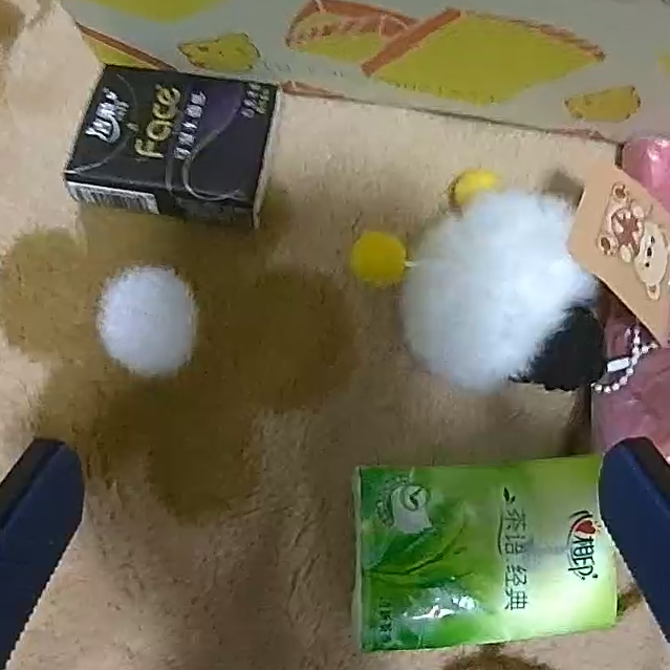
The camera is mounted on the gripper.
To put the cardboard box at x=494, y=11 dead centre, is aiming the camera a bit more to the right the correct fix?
Yes

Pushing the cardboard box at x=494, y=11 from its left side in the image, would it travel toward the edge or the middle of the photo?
The edge

